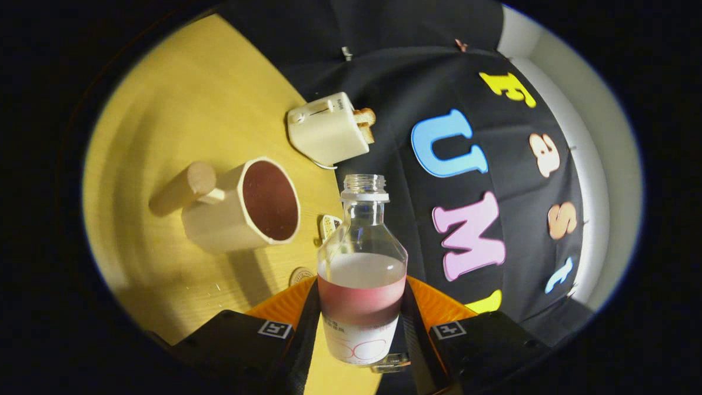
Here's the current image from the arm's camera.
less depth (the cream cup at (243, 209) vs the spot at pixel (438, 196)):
The cream cup at (243, 209).
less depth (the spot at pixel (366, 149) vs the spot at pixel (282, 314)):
The spot at pixel (282, 314).
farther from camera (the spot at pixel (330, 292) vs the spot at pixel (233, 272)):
The spot at pixel (233, 272).
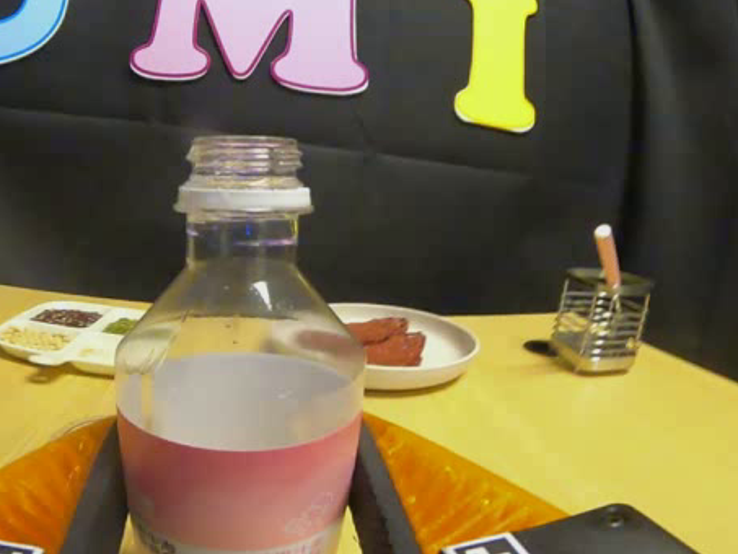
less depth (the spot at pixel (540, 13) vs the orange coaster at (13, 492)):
The orange coaster at (13, 492).
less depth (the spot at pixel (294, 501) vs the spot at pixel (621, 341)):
The spot at pixel (294, 501).
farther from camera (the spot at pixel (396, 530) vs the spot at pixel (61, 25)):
The spot at pixel (61, 25).
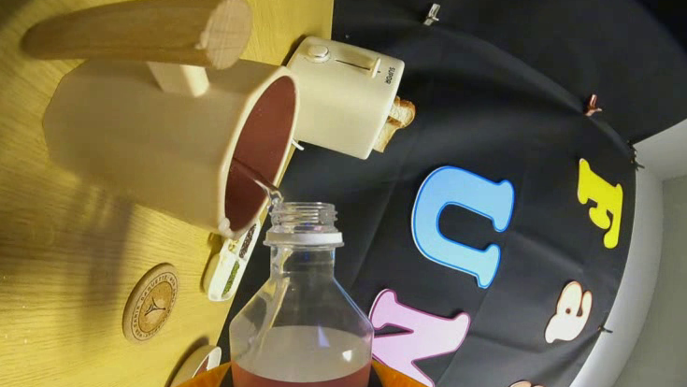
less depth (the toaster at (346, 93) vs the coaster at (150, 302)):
The coaster.
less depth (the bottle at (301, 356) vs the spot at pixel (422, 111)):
The bottle at (301, 356).
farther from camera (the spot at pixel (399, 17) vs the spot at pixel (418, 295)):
The spot at pixel (399, 17).
